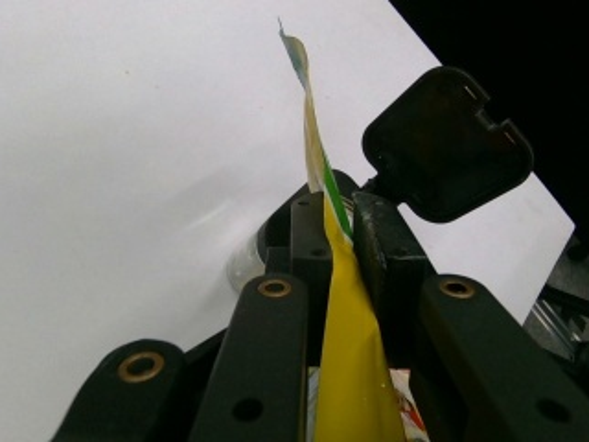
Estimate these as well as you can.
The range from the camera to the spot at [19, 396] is 207 millimetres.
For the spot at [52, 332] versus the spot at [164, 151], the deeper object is the spot at [164, 151].
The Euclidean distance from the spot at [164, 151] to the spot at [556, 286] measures 1422 millimetres.
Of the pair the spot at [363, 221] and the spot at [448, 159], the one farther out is the spot at [448, 159].
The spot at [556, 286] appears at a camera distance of 1299 millimetres.
